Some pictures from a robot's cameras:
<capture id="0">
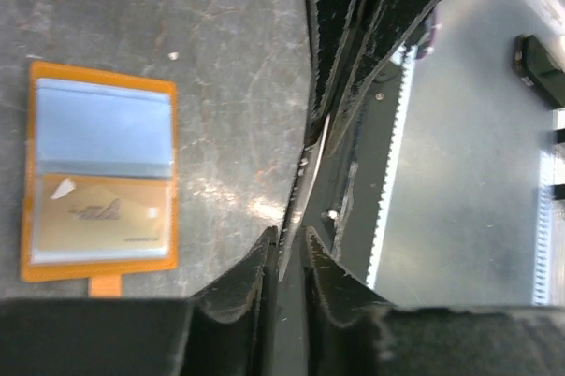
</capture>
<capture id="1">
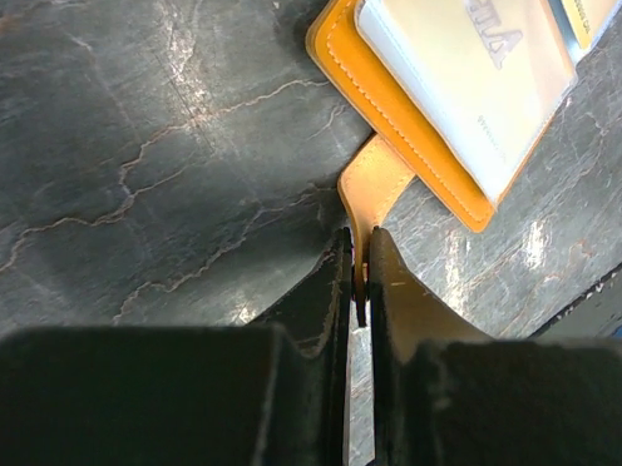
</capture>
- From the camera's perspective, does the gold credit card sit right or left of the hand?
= right
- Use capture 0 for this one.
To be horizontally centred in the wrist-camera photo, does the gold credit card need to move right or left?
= right
